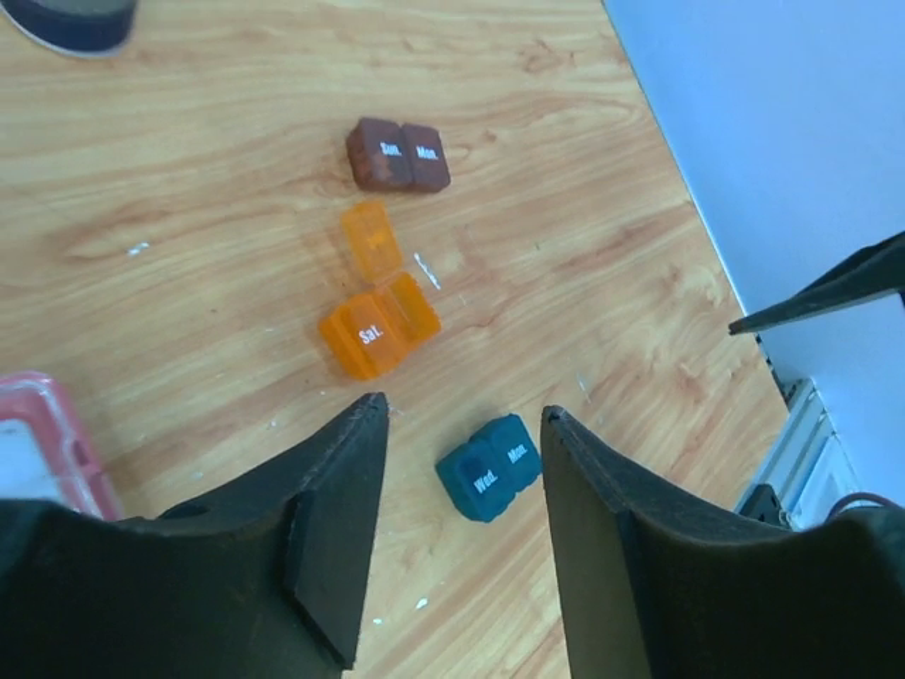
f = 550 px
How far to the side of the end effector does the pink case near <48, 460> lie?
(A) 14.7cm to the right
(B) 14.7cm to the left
(B)
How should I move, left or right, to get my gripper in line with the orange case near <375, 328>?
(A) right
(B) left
(B)
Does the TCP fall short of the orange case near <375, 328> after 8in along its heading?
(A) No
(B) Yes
(A)
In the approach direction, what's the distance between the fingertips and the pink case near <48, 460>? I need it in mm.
9mm
